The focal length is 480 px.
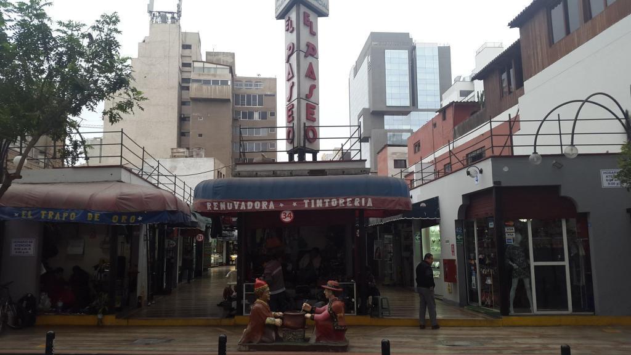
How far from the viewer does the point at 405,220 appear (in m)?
21.1

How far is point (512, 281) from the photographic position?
13172 mm

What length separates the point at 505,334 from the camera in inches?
444

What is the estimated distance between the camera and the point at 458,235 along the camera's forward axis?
1530cm

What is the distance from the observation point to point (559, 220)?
43.9 ft

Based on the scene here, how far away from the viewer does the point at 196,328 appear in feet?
41.6

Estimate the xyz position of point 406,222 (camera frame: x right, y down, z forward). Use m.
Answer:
(4.03, 1.98, 21.41)

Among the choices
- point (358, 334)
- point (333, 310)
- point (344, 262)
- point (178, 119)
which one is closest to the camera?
point (333, 310)

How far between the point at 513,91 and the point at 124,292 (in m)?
19.7

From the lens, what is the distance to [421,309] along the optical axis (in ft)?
40.2

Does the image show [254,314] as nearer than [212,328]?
Yes

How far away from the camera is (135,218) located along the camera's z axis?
41.0ft

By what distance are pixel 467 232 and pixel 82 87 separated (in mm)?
11830

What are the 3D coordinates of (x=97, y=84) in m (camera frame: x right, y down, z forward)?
(-5.79, -2.46, 12.82)

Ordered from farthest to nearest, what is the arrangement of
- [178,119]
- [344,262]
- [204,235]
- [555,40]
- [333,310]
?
[178,119], [204,235], [555,40], [344,262], [333,310]

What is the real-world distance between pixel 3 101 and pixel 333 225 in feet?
31.0

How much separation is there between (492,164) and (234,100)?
6495 centimetres

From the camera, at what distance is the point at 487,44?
64000mm

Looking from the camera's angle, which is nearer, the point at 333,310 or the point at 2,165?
the point at 333,310

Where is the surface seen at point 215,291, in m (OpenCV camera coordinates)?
(-4.29, 4.90, 20.83)

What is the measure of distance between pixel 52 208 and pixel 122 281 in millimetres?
3349

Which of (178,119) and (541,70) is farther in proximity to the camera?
(178,119)

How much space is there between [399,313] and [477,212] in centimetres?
380
